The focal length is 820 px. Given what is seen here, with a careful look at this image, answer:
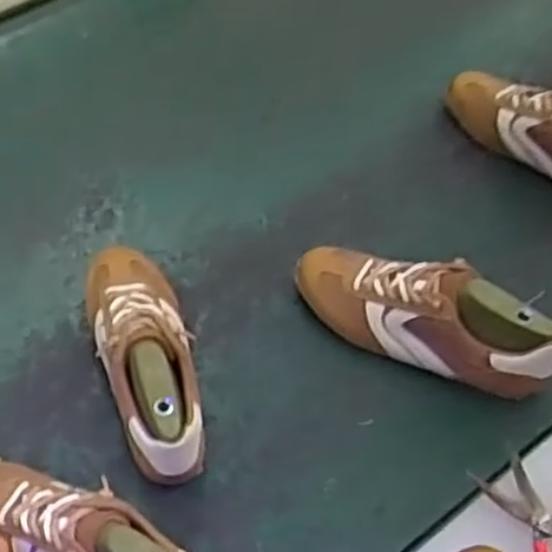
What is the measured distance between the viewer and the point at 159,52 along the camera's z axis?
1.176m

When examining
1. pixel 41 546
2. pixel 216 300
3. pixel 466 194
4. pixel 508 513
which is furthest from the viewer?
pixel 466 194

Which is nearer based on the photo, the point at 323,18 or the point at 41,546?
the point at 41,546

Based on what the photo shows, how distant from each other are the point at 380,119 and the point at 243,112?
18.2 cm

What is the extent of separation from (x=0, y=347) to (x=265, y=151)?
45.1 centimetres

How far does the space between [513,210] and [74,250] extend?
50.4cm

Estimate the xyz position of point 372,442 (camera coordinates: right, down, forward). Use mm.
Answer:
(94, 164, 797)

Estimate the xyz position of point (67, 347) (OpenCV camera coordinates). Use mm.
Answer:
(-211, 72, 811)

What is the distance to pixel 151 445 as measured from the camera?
2.257 ft

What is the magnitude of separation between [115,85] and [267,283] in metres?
0.420

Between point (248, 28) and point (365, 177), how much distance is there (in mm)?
306

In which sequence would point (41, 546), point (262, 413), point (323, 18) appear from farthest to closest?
point (323, 18) > point (262, 413) > point (41, 546)

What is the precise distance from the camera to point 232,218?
950 mm

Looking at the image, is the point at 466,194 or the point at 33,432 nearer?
the point at 33,432

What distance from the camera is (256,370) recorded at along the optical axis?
820mm

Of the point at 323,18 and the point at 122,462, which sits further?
the point at 323,18

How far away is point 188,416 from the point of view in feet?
2.339

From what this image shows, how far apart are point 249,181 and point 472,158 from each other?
276 mm

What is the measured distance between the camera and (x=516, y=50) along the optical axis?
4.544 feet

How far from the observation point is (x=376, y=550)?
0.712 meters

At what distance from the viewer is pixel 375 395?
81.9cm

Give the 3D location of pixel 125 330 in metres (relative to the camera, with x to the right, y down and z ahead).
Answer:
(-0.137, 0.050, 0.731)

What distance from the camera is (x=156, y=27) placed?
1.192m
